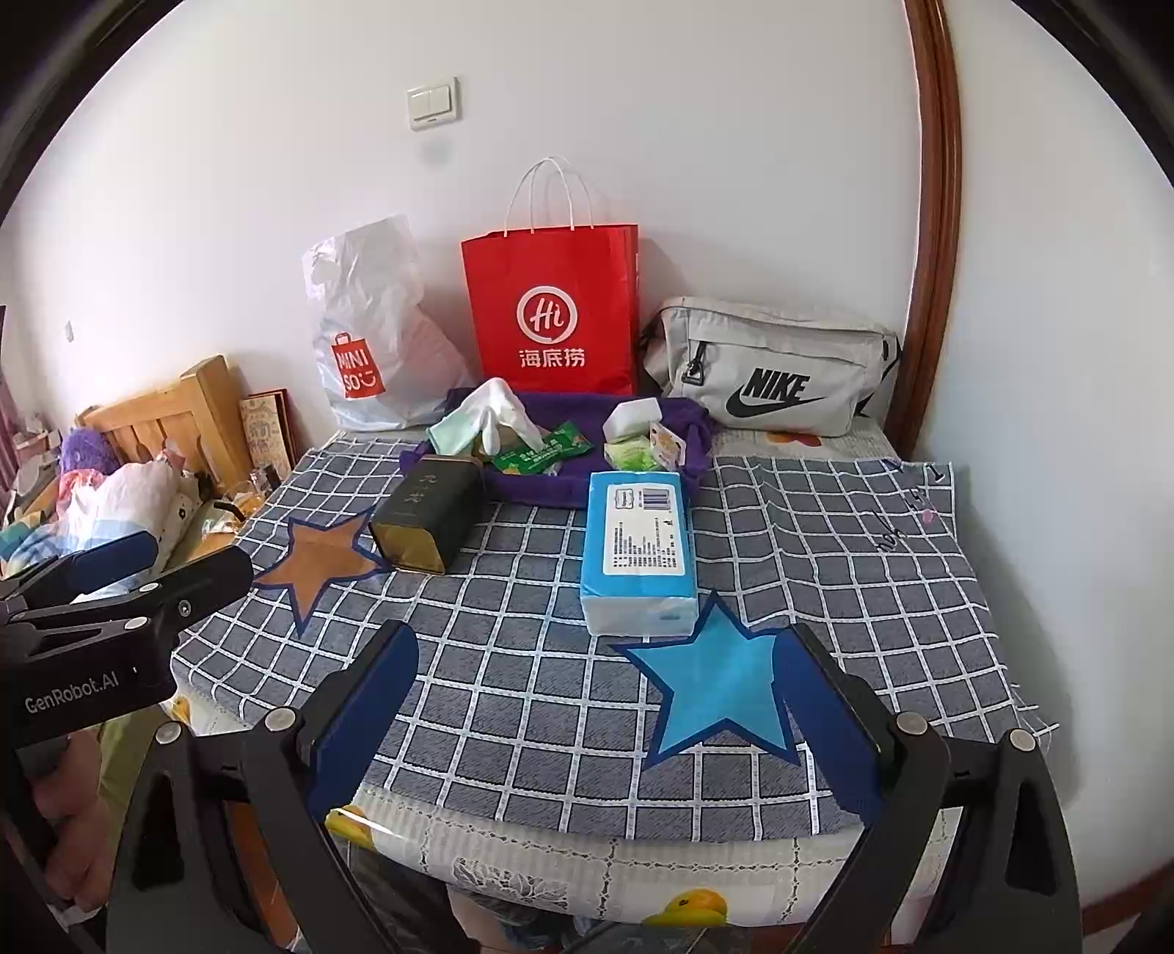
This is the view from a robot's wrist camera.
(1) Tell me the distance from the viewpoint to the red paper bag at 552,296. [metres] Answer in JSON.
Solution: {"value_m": 0.568}
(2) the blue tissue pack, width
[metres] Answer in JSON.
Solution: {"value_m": 0.089}
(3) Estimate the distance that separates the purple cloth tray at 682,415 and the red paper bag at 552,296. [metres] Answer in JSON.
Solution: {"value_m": 0.241}
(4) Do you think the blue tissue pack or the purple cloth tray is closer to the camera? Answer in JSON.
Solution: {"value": "blue tissue pack"}
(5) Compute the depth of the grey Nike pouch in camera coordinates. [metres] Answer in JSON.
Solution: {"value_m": 0.565}
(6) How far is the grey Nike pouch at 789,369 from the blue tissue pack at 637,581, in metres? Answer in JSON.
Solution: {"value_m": 0.403}
